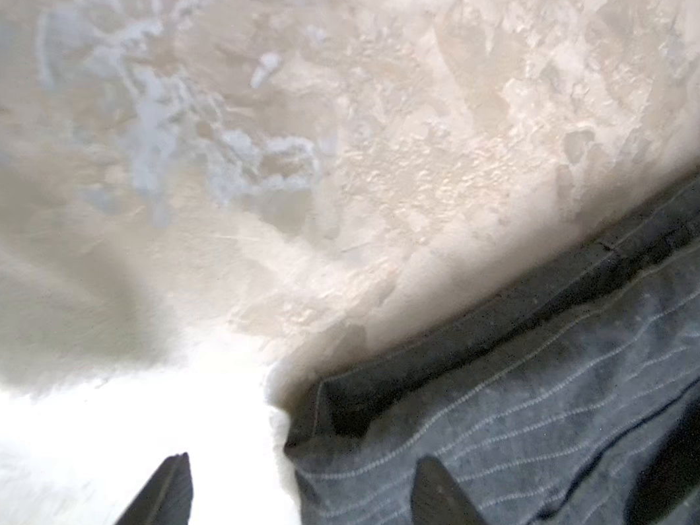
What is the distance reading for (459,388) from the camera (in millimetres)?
139

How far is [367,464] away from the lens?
0.127 meters

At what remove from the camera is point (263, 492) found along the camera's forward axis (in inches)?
5.64

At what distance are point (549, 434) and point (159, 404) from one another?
0.409 ft

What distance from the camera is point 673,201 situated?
0.190 meters

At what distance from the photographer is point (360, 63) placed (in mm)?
112

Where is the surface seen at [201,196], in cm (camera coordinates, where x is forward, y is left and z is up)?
(10.2, 3.6, 1.5)

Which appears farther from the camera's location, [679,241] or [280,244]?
[679,241]

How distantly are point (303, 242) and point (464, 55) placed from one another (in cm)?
6.8

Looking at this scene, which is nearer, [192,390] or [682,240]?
[192,390]

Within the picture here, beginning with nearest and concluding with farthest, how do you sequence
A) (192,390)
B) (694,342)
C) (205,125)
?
(205,125) < (192,390) < (694,342)

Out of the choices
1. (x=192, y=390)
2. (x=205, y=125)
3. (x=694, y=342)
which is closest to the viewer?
(x=205, y=125)

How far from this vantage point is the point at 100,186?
9.0 cm

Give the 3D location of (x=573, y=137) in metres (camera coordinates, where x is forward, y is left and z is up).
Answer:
(0.162, -0.077, 0.042)

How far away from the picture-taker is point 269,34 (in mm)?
98

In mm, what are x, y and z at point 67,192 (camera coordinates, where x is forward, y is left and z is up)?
(87, 60, 14)

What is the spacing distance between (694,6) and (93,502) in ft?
0.824

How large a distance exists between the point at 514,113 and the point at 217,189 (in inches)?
3.84

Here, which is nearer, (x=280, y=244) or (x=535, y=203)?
(x=280, y=244)

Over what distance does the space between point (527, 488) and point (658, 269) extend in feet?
0.282

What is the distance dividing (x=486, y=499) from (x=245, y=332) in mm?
98

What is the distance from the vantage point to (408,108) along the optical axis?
0.124 metres

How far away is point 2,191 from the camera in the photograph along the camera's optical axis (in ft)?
0.268
